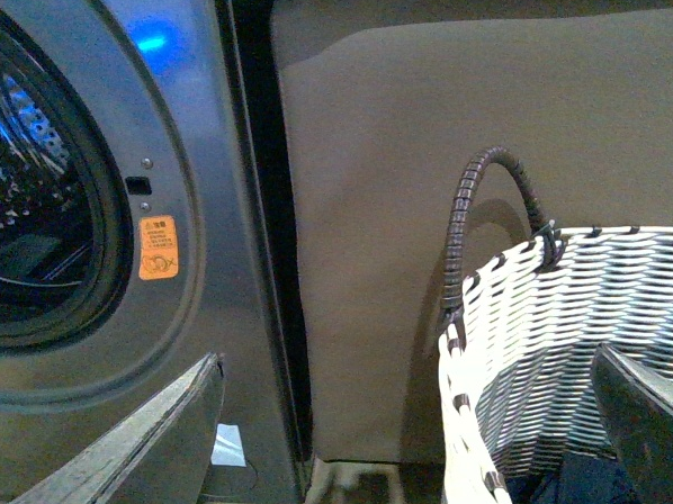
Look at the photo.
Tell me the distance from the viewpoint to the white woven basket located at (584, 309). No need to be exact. Looking through the camera, the white woven basket located at (584, 309) is about 39 cm away.
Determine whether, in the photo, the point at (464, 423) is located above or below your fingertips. The point at (464, 423) appears below the fingertips in the photo.
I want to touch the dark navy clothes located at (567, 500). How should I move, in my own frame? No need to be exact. The TCP reaches the dark navy clothes located at (567, 500) after a tool-frame translation of 18 cm right, 33 cm down and 17 cm forward.
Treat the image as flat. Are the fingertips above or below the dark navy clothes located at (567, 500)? The fingertips appear above the dark navy clothes located at (567, 500) in the image.
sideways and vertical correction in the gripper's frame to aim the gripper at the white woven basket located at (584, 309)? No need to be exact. The in-plane displacement from the gripper axis to the white woven basket located at (584, 309) amounts to 19 cm right and 17 cm down.
